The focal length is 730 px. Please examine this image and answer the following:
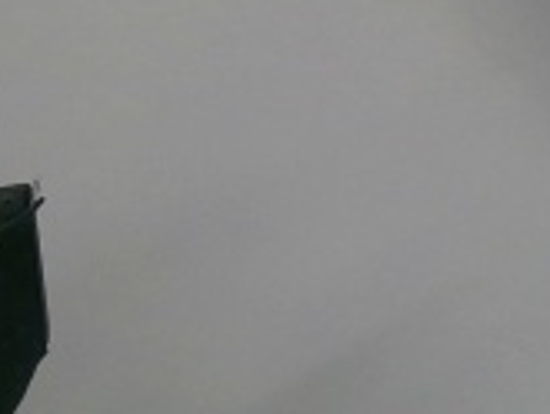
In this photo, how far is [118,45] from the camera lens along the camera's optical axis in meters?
0.278

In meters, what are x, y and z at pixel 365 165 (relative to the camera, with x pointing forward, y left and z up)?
(0.240, -0.030, 0.014)

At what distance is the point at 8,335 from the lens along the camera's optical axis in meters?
0.083

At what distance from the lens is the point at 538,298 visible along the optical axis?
0.206 m

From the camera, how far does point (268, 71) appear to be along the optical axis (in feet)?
0.891

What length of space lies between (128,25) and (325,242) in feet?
0.430

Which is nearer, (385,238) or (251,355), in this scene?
(251,355)

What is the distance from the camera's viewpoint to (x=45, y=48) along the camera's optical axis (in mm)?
274

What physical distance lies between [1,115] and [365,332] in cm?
14.4

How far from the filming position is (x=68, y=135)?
24.3 centimetres

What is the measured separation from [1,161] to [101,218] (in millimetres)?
42

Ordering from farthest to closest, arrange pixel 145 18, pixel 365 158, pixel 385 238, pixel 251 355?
pixel 145 18 > pixel 365 158 > pixel 385 238 > pixel 251 355

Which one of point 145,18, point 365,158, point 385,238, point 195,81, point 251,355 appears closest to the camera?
point 251,355

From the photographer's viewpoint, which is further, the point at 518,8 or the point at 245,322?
the point at 518,8

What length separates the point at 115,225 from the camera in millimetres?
217

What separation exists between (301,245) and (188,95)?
0.257 feet

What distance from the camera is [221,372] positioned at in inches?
7.35

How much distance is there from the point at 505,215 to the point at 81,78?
0.509 ft

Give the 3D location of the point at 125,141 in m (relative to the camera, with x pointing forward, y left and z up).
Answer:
(0.242, 0.050, 0.022)

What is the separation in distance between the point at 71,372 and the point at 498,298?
4.62 inches

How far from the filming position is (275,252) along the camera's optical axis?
0.701ft

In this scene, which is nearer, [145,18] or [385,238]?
[385,238]

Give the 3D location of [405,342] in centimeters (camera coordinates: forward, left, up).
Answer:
(19.5, -3.5, -3.6)
